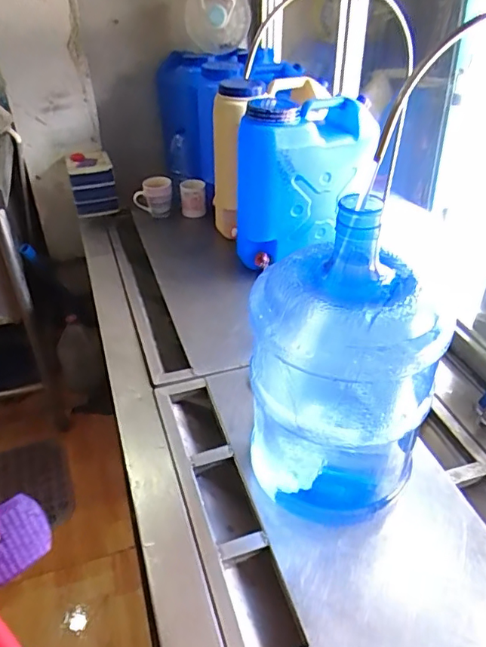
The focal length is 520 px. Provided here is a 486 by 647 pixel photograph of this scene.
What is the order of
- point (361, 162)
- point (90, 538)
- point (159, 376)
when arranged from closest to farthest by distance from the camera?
point (159, 376) → point (361, 162) → point (90, 538)

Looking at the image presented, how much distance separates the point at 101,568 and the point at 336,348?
109.8cm

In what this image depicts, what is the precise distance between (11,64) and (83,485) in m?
1.211

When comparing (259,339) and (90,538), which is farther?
(90,538)

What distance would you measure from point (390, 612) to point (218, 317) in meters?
0.721

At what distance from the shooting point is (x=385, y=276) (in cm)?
63.9

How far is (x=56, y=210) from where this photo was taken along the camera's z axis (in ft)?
5.509

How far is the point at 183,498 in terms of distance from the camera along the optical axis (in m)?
0.828

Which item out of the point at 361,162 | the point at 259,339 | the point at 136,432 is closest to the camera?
the point at 259,339

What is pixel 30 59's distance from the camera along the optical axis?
4.697 ft

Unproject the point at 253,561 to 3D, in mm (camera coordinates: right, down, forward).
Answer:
(15, 354, 767)

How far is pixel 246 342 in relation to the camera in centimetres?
109.6

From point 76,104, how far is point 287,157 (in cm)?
74.3

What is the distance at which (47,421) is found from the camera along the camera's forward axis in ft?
5.564

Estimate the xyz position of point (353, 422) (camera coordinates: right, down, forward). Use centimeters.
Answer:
(14.0, 12.6, 65.3)

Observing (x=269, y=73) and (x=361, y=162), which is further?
(x=269, y=73)

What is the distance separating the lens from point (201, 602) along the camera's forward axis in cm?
71.4

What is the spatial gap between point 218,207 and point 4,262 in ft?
1.915

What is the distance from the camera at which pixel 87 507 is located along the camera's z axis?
4.854 ft

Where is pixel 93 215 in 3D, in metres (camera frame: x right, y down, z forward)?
(-0.461, -0.333, 1.587)

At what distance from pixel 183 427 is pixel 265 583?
326 mm

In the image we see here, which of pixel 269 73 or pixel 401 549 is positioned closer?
pixel 401 549

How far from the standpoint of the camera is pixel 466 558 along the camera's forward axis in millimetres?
752
